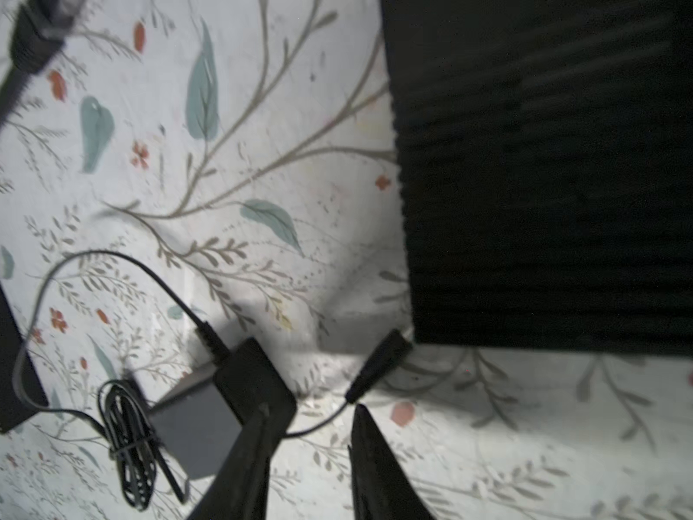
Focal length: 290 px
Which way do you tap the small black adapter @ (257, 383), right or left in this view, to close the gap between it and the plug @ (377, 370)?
Right
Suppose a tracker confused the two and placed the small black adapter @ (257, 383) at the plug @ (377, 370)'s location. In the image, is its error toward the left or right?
Right
